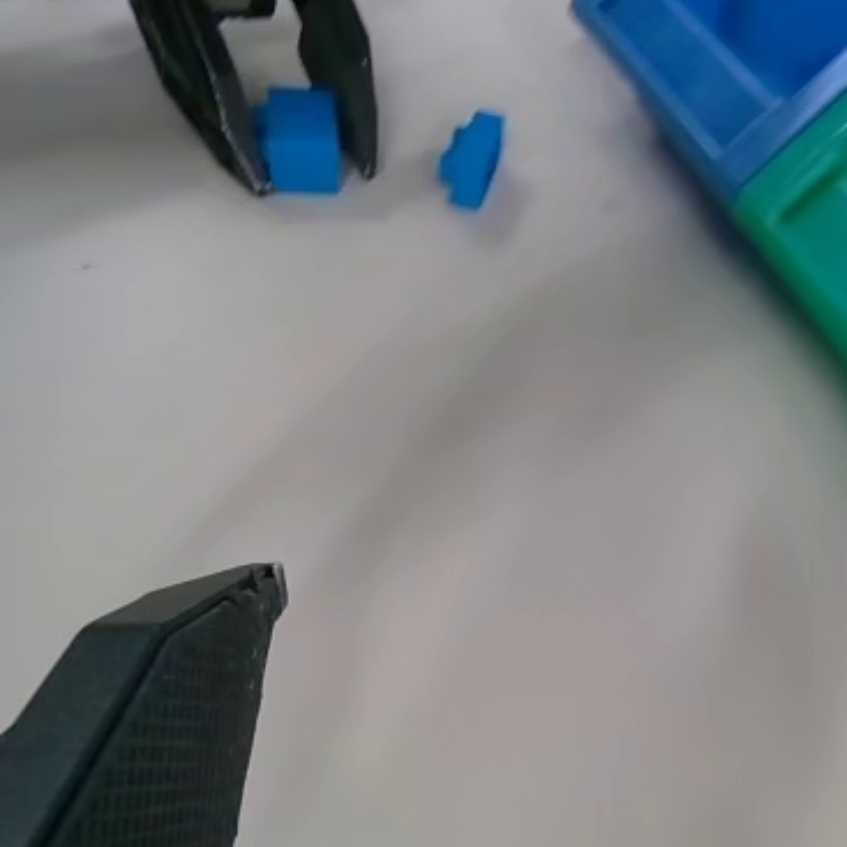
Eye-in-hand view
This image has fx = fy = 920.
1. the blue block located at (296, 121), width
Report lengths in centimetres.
2.0 cm
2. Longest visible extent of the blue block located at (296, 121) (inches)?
1.1 in
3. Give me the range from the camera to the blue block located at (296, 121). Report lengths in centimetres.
24.8 cm
